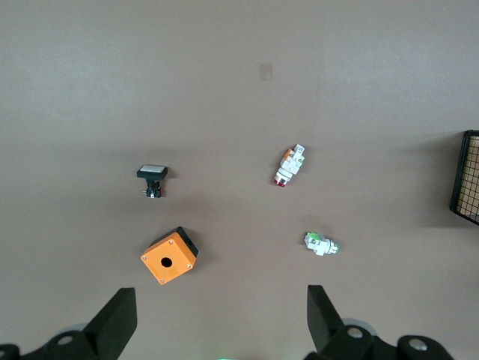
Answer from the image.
How much do the fingers need to go left or right to get in line with the red button at (289, 165) (inches)? Tell me briefly.
For the red button at (289, 165): 3.8 inches to the right.
How far does the hand have to reach forward to get level with the red button at (289, 165) (inches)? Tell me briefly.
14.5 inches more.
tell me up or down in the wrist image to point at the red button at (289, 165)
Tell me briefly.
Needs to go up.
